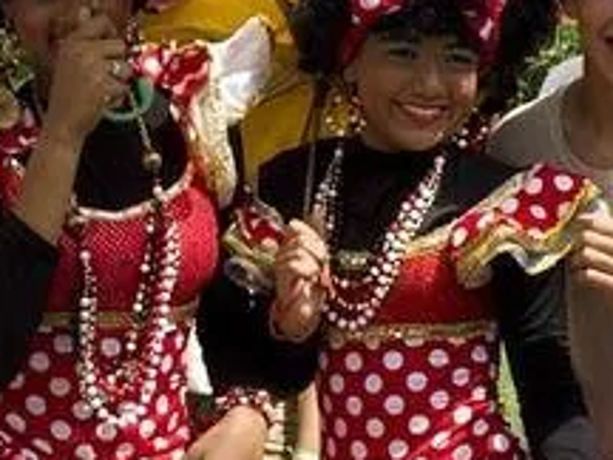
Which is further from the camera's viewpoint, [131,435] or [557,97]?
[557,97]

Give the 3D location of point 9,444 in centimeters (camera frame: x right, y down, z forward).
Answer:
(-53, 38, 307)

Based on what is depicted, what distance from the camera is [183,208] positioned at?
3164 millimetres

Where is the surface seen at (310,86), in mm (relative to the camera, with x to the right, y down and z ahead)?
(9, -302, 3652)

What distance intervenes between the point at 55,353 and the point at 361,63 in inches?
32.1

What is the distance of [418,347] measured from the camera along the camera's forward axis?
3.25 meters

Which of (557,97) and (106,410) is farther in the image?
(557,97)

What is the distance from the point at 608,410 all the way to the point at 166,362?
911 millimetres

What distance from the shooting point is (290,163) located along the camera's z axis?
3.45 m

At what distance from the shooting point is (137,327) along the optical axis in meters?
3.10

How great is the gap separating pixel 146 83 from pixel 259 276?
42 centimetres

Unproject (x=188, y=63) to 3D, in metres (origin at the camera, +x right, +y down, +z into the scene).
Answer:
(-0.22, -0.32, 3.29)

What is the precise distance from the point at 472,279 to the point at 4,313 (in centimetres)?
88

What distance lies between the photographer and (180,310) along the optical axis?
3165 millimetres

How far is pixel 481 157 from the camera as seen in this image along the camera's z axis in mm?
3451

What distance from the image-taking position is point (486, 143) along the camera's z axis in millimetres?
3630

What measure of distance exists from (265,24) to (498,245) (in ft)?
2.41

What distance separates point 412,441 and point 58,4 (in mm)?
1037

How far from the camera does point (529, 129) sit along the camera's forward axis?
144 inches

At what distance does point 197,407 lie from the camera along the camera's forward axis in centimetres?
329
